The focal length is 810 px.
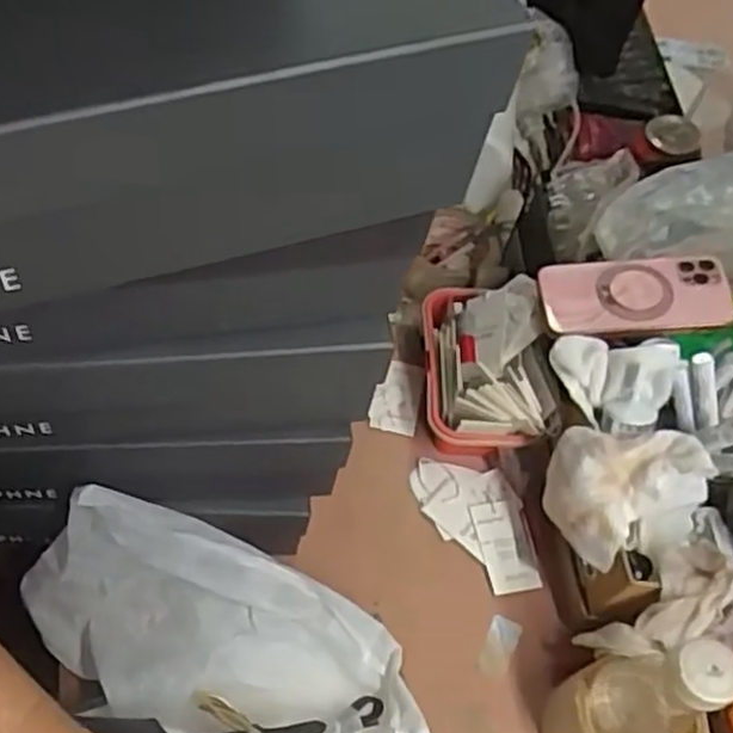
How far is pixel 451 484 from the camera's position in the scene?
0.738m

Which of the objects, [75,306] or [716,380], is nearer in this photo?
[75,306]

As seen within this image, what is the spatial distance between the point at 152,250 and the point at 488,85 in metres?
0.148

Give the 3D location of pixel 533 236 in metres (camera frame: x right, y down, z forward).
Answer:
(0.161, -0.125, 0.854)

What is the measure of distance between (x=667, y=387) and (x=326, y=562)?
1.008ft

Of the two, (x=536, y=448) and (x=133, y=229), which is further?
(x=536, y=448)

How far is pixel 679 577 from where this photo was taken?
601 millimetres

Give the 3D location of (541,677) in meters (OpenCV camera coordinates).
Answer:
(0.142, 0.255, 0.671)

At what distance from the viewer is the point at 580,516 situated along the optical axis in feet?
2.092

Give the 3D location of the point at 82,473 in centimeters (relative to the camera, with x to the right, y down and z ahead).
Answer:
(-19.5, 7.3, 53.6)

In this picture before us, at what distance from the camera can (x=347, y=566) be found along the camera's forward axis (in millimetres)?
676

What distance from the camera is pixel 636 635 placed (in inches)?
23.60

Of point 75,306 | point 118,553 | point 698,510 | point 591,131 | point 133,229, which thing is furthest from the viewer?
point 591,131

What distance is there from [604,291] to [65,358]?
458 millimetres

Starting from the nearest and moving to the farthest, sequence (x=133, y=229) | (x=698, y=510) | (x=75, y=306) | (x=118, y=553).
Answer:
(x=133, y=229)
(x=75, y=306)
(x=118, y=553)
(x=698, y=510)

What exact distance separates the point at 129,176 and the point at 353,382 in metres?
0.238

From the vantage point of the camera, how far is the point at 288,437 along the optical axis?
0.543 meters

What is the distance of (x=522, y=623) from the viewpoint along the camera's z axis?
26.94 inches

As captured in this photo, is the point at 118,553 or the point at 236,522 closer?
the point at 118,553

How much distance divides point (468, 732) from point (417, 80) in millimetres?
501

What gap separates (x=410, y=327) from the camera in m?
0.830

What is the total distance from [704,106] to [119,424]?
740 mm

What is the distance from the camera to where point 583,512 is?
637 mm
